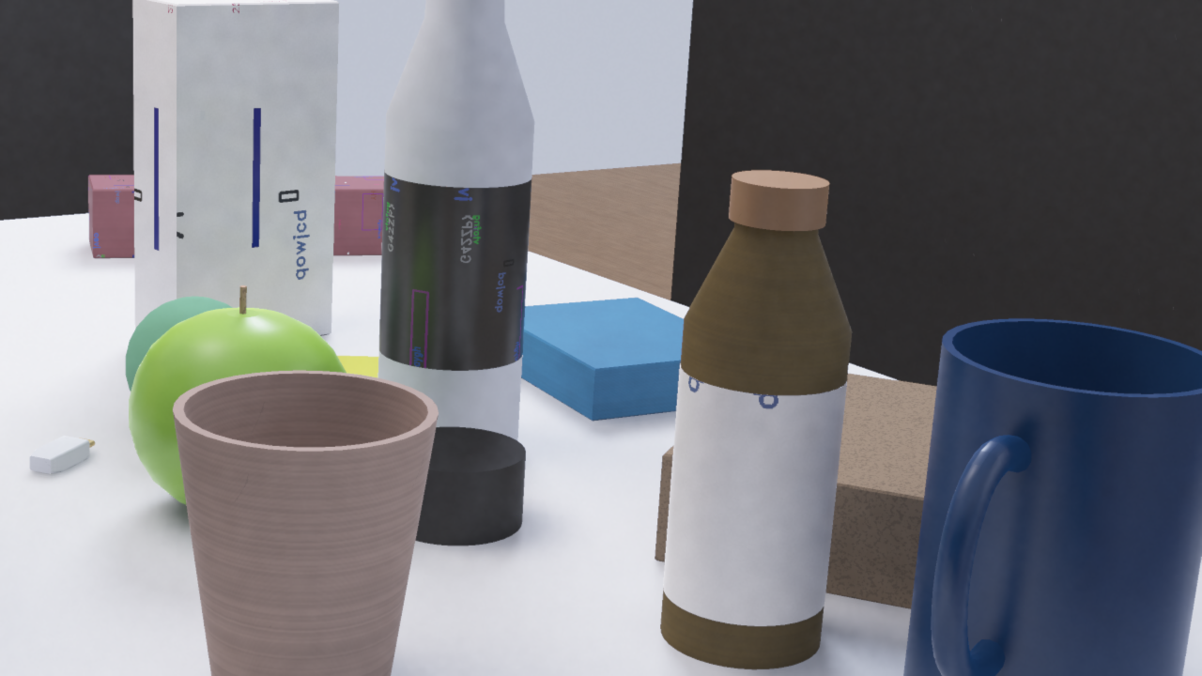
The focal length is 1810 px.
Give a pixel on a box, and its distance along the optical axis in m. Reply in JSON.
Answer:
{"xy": [605, 356], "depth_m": 0.821}

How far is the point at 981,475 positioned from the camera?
491 millimetres

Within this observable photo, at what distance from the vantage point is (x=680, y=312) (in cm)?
100.7

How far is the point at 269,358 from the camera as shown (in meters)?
0.640

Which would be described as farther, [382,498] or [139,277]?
[139,277]

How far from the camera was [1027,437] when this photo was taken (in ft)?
1.668

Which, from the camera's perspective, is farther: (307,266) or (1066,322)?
(307,266)

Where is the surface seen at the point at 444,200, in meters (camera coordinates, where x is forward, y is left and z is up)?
(0.711, 0.061, 0.054)

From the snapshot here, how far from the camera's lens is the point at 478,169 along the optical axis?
2.328 feet

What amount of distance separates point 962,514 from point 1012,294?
772mm

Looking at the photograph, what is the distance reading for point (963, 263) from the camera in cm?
126.4

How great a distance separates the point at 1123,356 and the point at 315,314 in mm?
456

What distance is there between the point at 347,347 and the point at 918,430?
32.4 cm

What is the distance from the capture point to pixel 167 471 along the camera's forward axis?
2.108 ft

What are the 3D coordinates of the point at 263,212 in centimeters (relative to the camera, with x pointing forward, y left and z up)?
(87.1, 16.2, 6.0)

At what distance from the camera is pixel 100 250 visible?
3.417 ft

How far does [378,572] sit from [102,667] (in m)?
0.097

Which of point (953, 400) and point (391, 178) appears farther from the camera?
point (391, 178)
